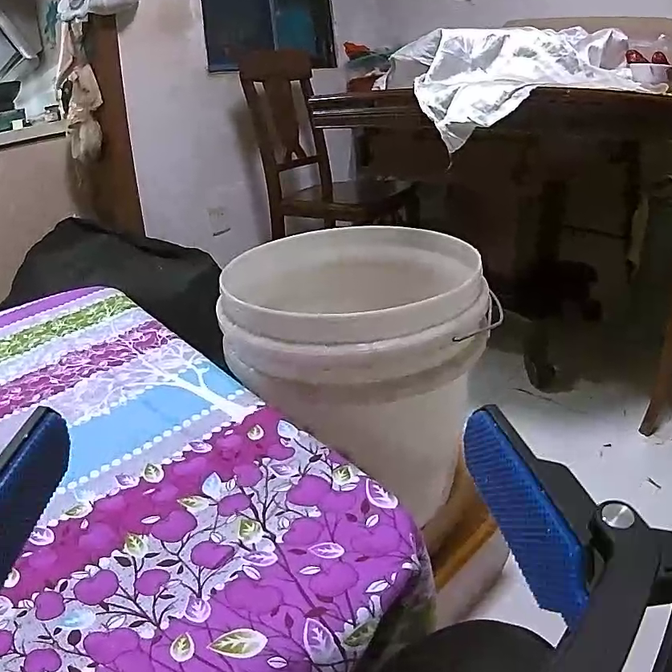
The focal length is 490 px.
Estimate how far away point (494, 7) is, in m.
1.689
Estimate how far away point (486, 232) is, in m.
1.386
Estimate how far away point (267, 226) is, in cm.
202.4
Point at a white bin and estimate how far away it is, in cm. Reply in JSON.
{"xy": [359, 331], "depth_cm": 33.4}
